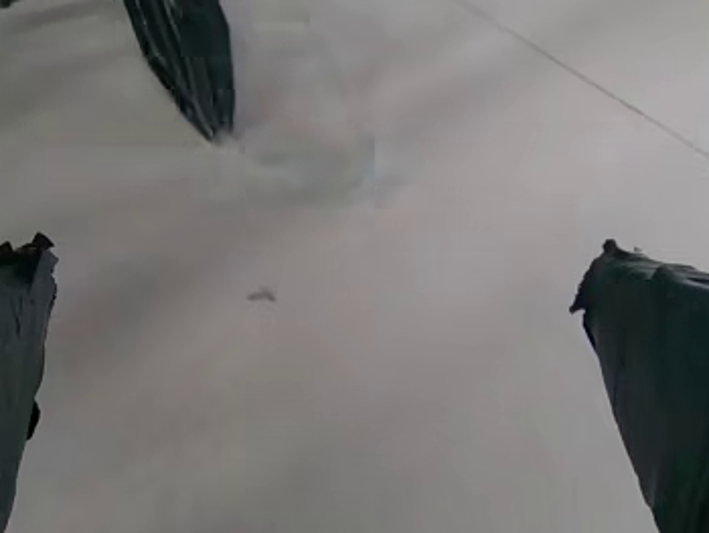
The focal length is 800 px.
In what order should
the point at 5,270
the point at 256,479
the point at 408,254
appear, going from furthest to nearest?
the point at 408,254
the point at 256,479
the point at 5,270

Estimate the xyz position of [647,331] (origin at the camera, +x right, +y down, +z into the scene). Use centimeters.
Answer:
(3.1, 0.7, 9.3)

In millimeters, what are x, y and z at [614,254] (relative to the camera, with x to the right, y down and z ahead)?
(32, -2, 105)

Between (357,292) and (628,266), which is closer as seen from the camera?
(628,266)

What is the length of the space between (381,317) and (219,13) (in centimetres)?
13.5

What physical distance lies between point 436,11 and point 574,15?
73 millimetres

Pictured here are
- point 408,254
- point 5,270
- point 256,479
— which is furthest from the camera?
point 408,254

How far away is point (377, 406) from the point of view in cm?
22.9

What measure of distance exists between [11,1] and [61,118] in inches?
2.60

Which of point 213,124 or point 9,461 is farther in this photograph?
point 213,124

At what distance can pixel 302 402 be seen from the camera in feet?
0.740

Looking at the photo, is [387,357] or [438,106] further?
[438,106]

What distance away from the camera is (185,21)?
11.35 inches

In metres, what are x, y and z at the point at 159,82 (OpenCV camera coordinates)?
(-0.076, -0.072, 0.303)

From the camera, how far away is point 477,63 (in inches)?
14.07

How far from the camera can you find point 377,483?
8.37 inches

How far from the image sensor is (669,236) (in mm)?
300

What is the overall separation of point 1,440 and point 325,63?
0.272 metres

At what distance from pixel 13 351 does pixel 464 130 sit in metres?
0.258

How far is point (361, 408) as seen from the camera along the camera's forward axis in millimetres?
228

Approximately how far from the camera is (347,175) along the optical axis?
29.1cm

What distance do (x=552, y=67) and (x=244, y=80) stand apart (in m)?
0.142

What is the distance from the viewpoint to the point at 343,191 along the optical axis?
0.285 metres
